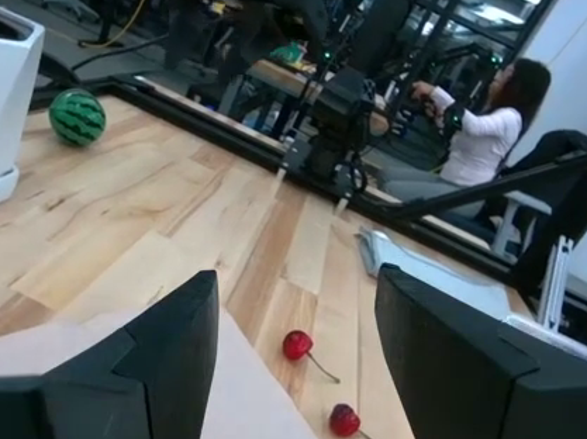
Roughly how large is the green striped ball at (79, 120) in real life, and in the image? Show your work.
Real size: about 6.3 cm
Endpoints: (61, 93), (93, 141)
Size in the image = sqrt((93 - 61)^2 + (141 - 93)^2) = 58 px
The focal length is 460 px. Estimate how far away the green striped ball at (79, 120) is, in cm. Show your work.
Distance from the camera = focal length * real size / size in the image = 460 * 6.3 / 58 = 50.0 cm
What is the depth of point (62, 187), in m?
0.44
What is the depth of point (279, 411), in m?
0.31
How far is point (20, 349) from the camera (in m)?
0.27
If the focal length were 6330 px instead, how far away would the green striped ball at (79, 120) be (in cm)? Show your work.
Distance from the camera = focal length * real size / size in the image = 6330 * 6.3 / 58 = 687.6 cm
